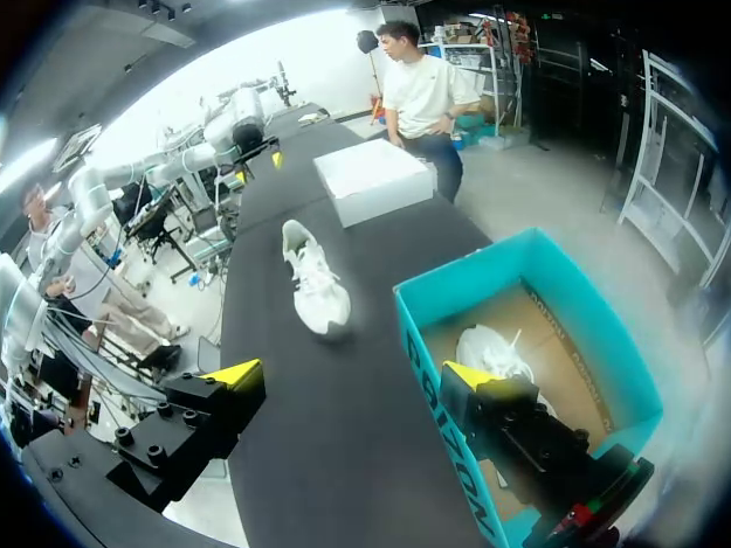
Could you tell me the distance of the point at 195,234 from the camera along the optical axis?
188.1 cm

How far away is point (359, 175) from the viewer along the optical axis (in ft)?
2.28

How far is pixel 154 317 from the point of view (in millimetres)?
1350

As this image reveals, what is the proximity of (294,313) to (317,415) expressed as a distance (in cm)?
23.6

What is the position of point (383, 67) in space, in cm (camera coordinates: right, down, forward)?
(37.9, -391.9, 345.3)

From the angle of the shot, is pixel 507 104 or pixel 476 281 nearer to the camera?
pixel 476 281

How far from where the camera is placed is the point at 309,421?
367mm

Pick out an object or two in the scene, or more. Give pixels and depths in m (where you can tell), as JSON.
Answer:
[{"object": "inner shoe", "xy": [496, 354], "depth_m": 0.300}, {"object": "shoebox", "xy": [581, 332]}]

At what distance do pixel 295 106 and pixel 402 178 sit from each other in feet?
12.01

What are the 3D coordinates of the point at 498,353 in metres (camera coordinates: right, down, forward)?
(0.191, 0.112, 0.302)

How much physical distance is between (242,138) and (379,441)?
70.9 cm

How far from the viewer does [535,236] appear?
355 millimetres

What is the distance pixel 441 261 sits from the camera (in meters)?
0.55

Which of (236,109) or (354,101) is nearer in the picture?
(236,109)

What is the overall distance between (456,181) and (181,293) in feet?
8.22

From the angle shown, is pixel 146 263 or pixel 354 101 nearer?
pixel 146 263

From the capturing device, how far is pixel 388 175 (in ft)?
2.16

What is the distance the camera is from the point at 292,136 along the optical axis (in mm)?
1660
